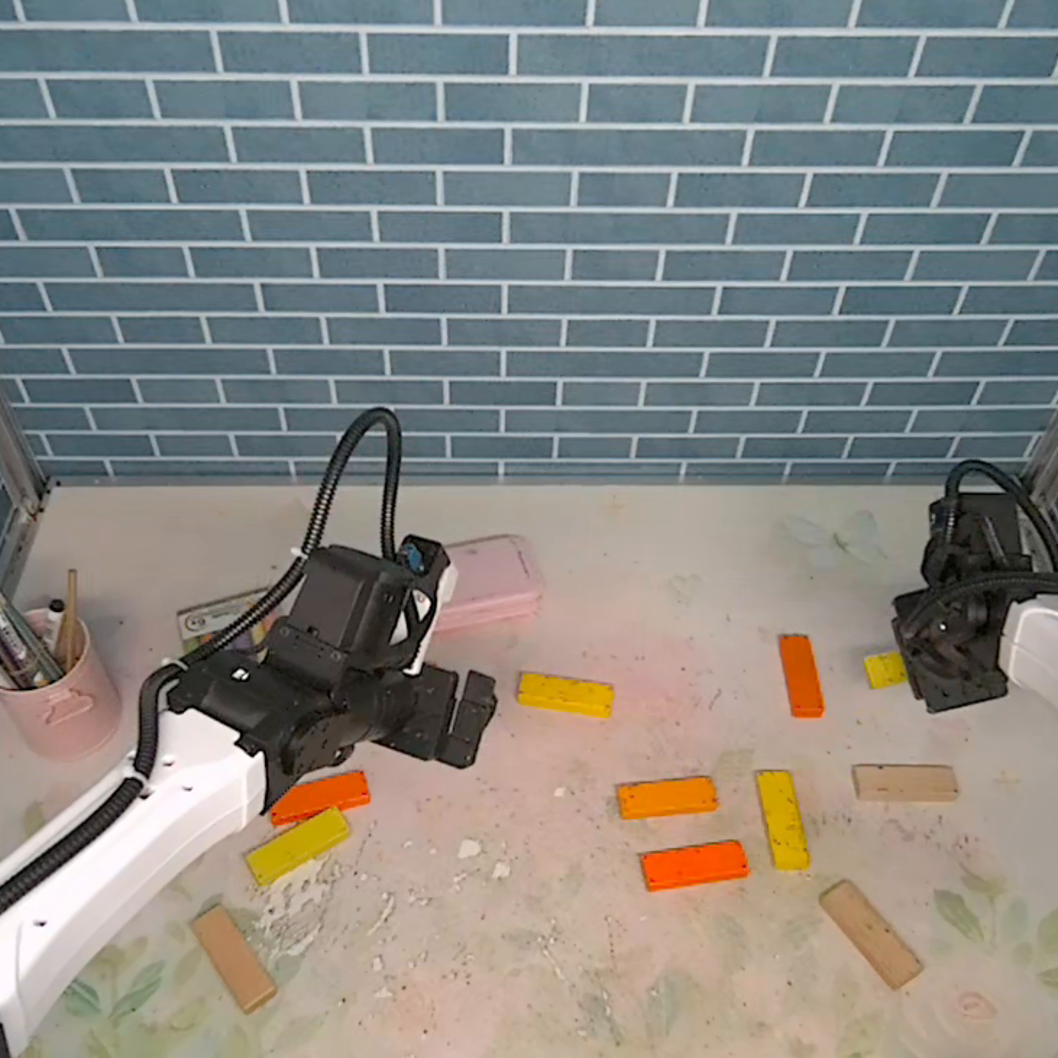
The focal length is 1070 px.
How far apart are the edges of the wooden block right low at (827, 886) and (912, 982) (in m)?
0.098
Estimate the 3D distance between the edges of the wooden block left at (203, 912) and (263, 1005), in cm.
9.4
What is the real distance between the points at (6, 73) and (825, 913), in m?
1.004
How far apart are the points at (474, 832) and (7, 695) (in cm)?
43.1
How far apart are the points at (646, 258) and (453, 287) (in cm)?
19.3
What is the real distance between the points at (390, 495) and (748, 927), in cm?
48.9
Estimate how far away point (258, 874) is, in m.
0.924
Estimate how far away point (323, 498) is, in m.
0.638
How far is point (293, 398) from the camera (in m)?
1.188
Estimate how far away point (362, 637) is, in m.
0.646
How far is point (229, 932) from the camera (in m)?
0.892
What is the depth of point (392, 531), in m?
0.731
